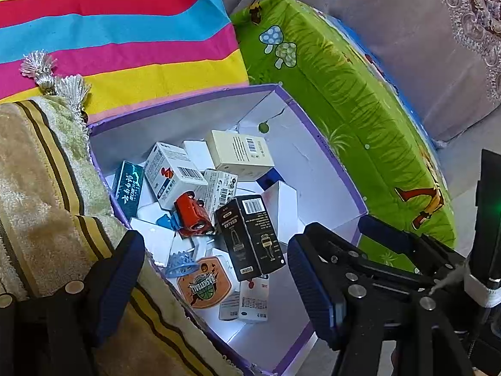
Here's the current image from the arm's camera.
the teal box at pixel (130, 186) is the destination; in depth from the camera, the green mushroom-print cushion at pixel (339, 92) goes closer
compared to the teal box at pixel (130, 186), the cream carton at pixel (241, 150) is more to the right in this shot.
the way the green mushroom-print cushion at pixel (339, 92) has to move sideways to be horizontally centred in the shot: left.
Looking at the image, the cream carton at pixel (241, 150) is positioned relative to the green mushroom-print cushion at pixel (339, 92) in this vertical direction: down.
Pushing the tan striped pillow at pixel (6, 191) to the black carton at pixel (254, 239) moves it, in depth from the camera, farther
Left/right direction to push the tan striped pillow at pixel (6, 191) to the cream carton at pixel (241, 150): right.
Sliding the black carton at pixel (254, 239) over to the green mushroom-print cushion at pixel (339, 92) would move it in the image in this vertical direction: up.
